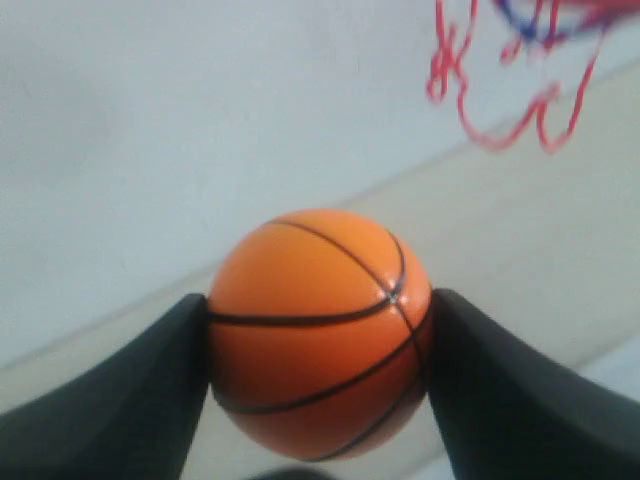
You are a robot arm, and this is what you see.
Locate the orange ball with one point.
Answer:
(x=320, y=335)
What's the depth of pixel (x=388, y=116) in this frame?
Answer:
About 31.0cm
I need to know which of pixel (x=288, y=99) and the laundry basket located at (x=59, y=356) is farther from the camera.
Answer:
Not in frame
